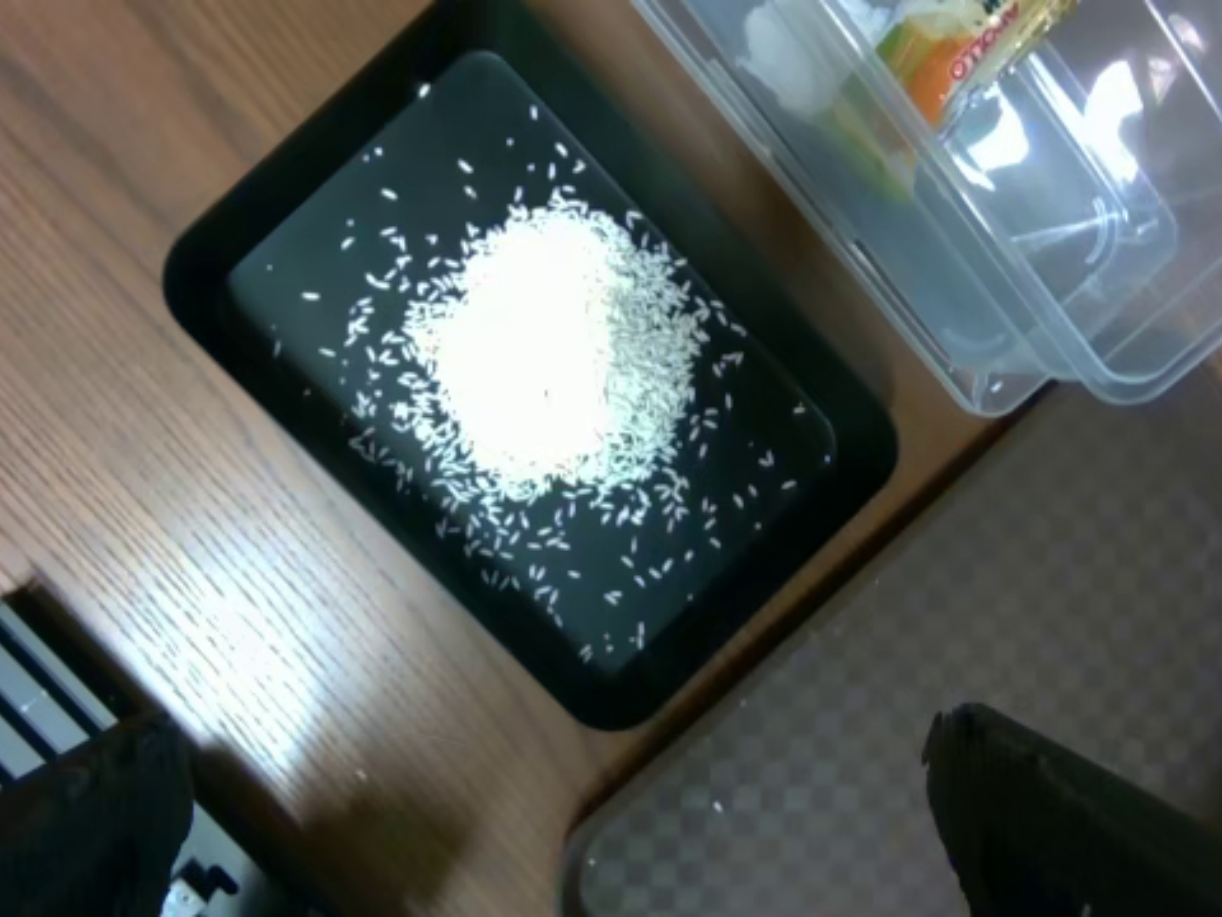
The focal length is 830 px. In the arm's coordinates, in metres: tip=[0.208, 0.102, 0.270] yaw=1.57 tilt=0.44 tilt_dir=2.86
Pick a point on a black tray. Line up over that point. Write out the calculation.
Black tray: at (472, 92)
Going straight down, the gripper lands at: (471, 510)
Gap right in the image ≈ -0.002 m
Gap up in the image ≈ 0.184 m
Image right, in the arm's axes = (cos(yaw), sin(yaw)) = (cos(1.57), sin(1.57)) = (0.001, 1.000)
Image up, in the arm's axes = (-sin(yaw), cos(yaw)) = (-1.000, 0.001)
Move = gap right · image right + gap up · image up = -0.002 · (0.001, 1.000) + 0.184 · (-1.000, 0.001) = (-0.184, -0.002) m
Target = tip + move = (0.208, 0.102) + (-0.184, -0.002) = (0.024, 0.100) m
Length of the move = √((-0.184)² + (-0.002)²) = 0.184 m
Lined up before moving (within 0.02 m)? 0.184 ≥ 0.02, so no
